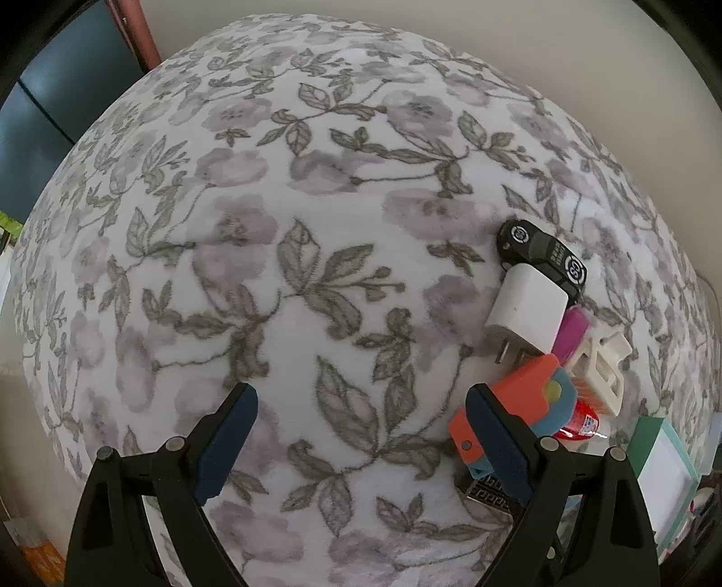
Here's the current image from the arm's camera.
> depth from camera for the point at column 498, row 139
18.9 centimetres
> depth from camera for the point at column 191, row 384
14.5 centimetres
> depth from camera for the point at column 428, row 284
16.0 centimetres
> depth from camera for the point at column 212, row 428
7.6 centimetres
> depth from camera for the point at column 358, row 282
15.9 centimetres
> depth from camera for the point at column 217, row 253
16.2 centimetres
